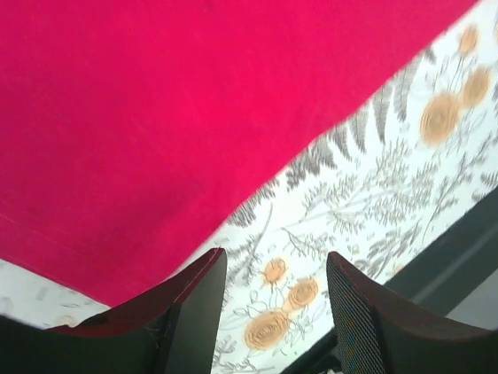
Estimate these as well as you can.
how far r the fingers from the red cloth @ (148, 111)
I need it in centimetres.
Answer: 10 cm
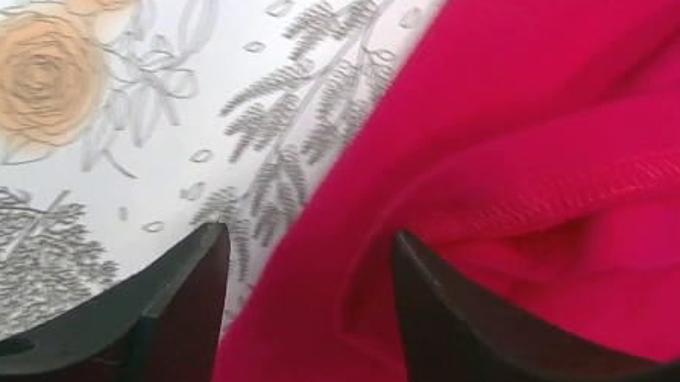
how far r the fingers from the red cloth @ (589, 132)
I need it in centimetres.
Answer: 7 cm
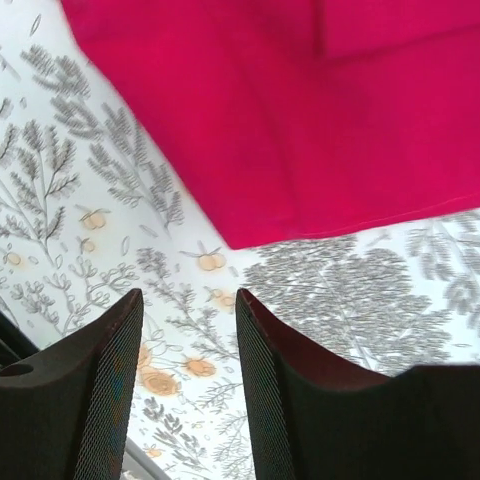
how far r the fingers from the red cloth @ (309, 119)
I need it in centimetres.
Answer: 9 cm
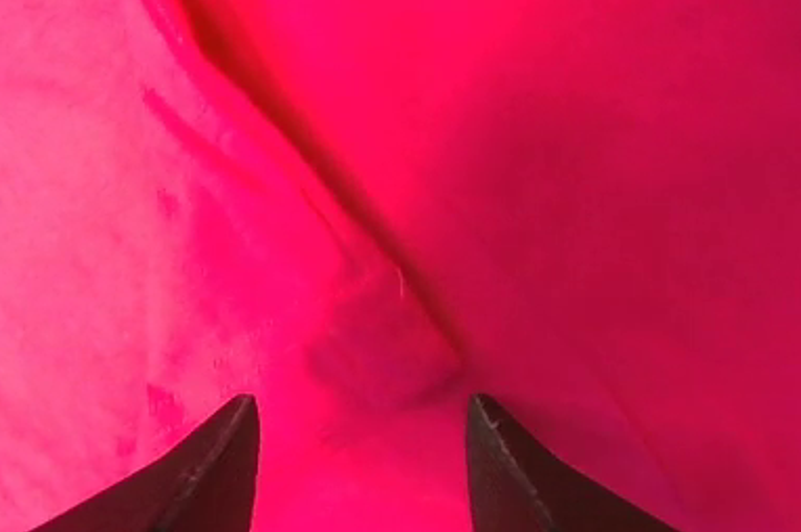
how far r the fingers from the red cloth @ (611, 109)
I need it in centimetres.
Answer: 7 cm
